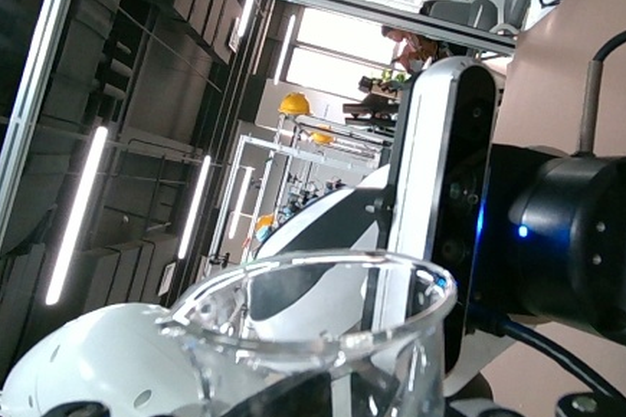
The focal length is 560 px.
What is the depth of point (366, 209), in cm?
25.2
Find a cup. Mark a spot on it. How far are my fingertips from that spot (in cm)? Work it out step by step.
Where the fingertips would meet: pixel (346, 365), depth ~ 16.4 cm
Cup: pixel (314, 348), depth ~ 9.3 cm
Ahead = object depth - fingertip depth = 9.3 - 16.4 = -7.1 cm
Right of the fingertips ~ -0.1 cm
Down from the fingertips ~ -2.9 cm
Distance = sqrt(ahead**2 + right**2 + down**2) = sqrt((-7.1)**2 + (-0.1)**2 + (-2.9)**2) = 7.7 cm
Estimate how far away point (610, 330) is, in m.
0.220
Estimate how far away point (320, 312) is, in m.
0.135
